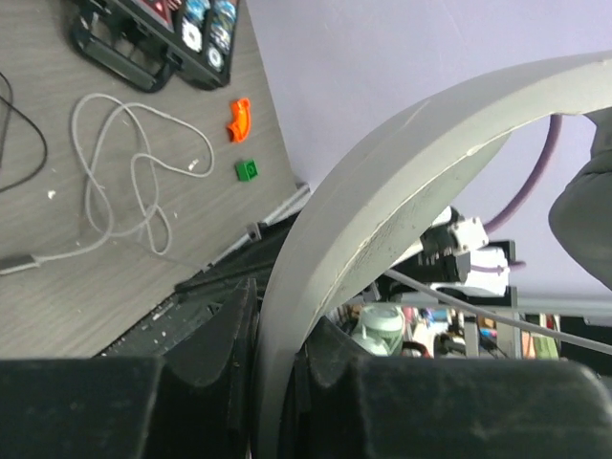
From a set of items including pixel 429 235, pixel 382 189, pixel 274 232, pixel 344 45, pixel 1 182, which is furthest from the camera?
pixel 344 45

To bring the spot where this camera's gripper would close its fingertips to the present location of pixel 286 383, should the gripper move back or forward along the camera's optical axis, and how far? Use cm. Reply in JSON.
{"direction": "back", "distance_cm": 5.8}

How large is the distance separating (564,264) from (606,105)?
0.846m

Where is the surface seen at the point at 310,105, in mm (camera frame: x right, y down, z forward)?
(7, -252, 844)

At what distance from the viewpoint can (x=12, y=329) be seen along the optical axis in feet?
1.301

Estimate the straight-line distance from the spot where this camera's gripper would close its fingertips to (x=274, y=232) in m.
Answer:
0.165

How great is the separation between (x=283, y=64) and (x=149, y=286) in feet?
1.710

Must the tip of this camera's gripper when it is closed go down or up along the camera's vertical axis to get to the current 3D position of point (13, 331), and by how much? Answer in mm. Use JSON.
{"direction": "down", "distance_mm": 85}

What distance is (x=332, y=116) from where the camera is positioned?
836 mm

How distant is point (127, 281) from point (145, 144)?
0.619 feet

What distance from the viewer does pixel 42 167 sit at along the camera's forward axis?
430mm

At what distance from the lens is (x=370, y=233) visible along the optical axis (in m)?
0.087

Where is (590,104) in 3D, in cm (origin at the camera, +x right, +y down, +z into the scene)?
(5.7, -2.5, 8.7)

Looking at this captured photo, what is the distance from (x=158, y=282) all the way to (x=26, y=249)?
183mm

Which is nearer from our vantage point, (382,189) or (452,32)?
(382,189)

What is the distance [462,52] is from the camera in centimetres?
69.8

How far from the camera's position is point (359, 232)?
0.284 feet

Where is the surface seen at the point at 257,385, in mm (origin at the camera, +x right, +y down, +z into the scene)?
(-11, 35, 91)

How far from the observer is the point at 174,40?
54.2 cm

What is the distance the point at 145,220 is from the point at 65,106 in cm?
17.1

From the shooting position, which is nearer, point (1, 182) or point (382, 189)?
point (382, 189)

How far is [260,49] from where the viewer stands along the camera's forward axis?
2.713 ft

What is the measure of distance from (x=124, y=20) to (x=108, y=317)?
36.6cm

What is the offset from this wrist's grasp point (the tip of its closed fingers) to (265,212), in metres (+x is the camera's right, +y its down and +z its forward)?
(-0.068, -0.051, 0.660)

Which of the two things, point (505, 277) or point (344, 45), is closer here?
point (505, 277)

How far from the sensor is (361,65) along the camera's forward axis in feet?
2.530

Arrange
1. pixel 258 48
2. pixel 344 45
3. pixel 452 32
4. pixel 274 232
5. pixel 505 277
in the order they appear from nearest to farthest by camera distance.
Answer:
1. pixel 274 232
2. pixel 505 277
3. pixel 452 32
4. pixel 344 45
5. pixel 258 48
